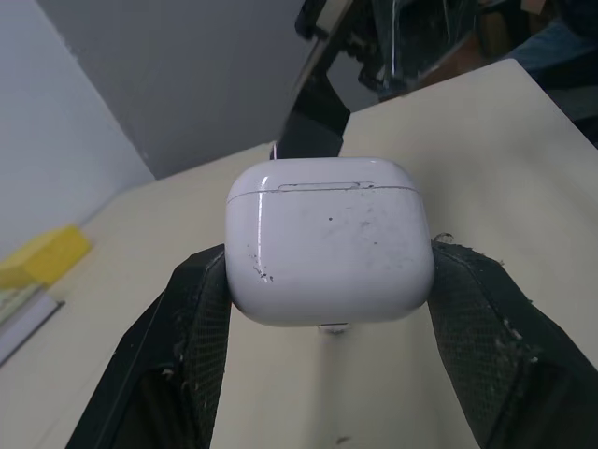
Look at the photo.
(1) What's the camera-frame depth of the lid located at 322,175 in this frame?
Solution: roughly 9.3 cm
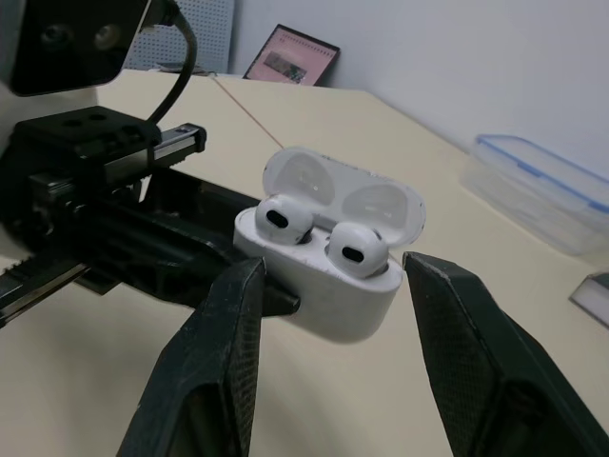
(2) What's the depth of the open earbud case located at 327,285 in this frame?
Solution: roughly 10.6 cm
